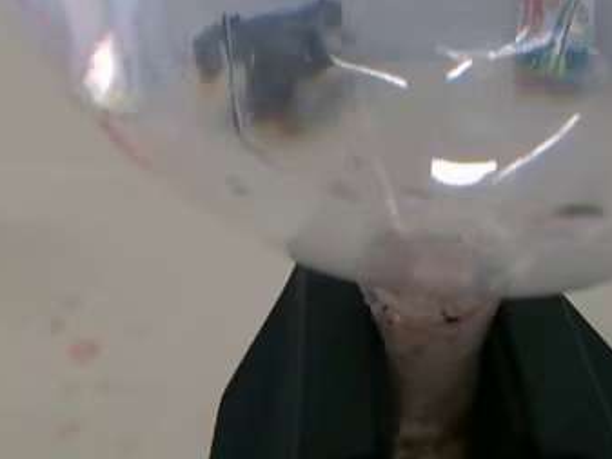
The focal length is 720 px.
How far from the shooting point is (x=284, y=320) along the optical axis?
0.228ft

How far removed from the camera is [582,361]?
6.6 centimetres

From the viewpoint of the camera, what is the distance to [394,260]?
0.06 metres

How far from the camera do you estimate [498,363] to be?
0.07 meters

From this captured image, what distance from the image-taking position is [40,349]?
19.0 cm

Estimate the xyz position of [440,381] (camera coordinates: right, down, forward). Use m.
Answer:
(0.013, 0.015, 0.072)

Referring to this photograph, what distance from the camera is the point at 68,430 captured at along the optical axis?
0.17m

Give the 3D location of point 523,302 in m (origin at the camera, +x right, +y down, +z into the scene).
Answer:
(0.021, 0.007, 0.069)

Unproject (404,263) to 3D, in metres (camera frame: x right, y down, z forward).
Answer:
(0.009, 0.003, 0.063)

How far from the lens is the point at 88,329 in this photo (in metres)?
0.19

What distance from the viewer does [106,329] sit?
191 mm

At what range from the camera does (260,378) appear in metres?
0.07
